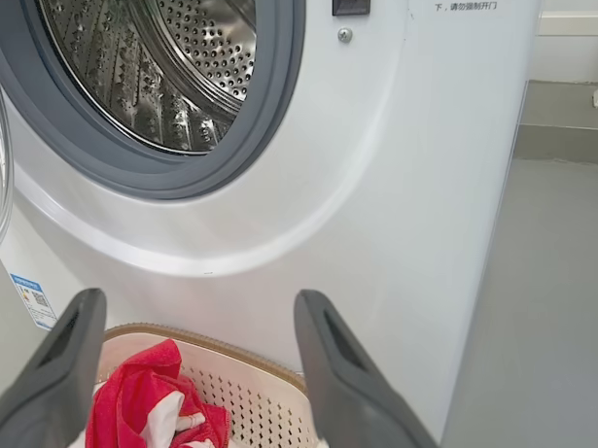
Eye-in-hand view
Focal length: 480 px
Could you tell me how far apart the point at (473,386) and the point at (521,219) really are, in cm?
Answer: 39.5 centimeters.
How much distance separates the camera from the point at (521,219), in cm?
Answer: 94.1 centimeters.
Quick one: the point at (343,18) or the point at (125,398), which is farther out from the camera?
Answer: The point at (125,398).
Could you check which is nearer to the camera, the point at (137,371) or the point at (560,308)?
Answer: The point at (137,371).
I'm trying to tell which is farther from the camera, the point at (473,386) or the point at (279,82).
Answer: The point at (473,386).
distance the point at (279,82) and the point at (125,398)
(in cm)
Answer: 30.2 centimeters.
